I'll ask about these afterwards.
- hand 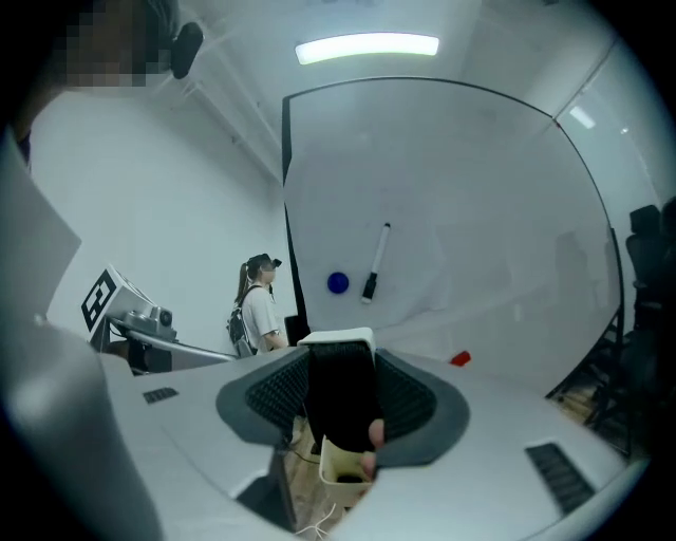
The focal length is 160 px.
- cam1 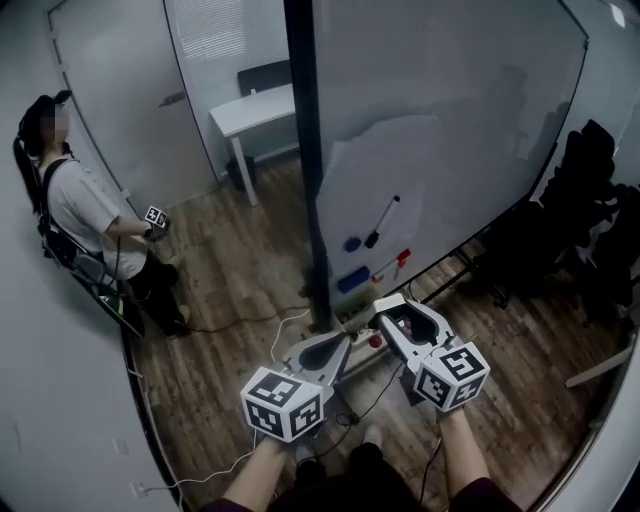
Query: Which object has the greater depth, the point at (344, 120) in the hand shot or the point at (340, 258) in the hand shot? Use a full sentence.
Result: When the point at (344, 120) in the hand shot and the point at (340, 258) in the hand shot are compared by camera distance, the farther is the point at (344, 120) in the hand shot.
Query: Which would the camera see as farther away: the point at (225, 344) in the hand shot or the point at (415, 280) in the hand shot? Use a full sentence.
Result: Of the point at (225, 344) in the hand shot and the point at (415, 280) in the hand shot, the more distant from the viewpoint is the point at (225, 344) in the hand shot.
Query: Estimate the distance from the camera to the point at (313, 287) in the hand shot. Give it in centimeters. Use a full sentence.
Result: The distance from the camera to the point at (313, 287) in the hand shot is 22.8 cm.
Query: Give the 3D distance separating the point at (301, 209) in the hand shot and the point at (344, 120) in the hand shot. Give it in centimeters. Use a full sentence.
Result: A string stretched from the point at (301, 209) in the hand shot to the point at (344, 120) in the hand shot would measure 23.0 cm.
